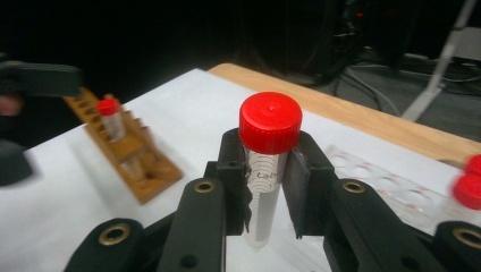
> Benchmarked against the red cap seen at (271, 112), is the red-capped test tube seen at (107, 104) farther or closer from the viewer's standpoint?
farther
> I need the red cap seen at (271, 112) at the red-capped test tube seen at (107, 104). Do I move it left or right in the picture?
left
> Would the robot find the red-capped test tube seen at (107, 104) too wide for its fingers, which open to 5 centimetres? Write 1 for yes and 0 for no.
0
